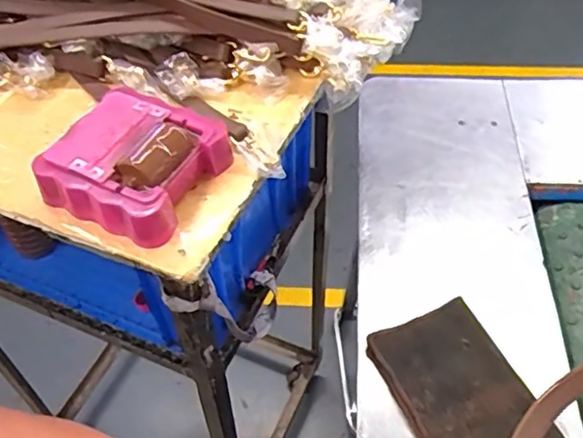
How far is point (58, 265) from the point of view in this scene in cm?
84.0

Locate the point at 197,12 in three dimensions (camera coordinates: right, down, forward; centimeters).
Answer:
(-8.3, -18.1, 52.5)

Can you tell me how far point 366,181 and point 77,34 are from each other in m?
0.377

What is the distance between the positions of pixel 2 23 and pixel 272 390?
1126mm

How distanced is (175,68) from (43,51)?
0.123 metres

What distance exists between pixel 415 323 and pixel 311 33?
0.307m

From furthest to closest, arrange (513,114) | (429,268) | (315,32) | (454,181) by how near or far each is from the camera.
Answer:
(513,114) > (454,181) > (429,268) > (315,32)

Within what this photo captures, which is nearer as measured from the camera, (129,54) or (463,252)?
(129,54)

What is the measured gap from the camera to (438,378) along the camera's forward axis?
0.557 metres

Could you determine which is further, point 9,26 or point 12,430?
point 9,26

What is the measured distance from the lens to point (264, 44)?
0.506 metres

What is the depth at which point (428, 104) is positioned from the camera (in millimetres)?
835

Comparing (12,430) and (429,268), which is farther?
(429,268)

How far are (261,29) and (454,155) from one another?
36.7 centimetres

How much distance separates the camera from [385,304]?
65.6 centimetres

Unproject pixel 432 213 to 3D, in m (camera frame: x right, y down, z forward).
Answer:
(0.173, -0.006, 0.716)

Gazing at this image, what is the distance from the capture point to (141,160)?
419 mm

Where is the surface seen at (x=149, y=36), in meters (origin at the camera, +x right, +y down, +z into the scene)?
(-0.126, -0.161, 0.527)

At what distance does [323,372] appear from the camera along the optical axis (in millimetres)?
1476

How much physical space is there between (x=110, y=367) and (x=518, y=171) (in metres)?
1.146

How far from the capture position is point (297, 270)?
150.4 cm

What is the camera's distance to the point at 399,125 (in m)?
0.808

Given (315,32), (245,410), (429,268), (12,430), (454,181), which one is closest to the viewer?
(12,430)
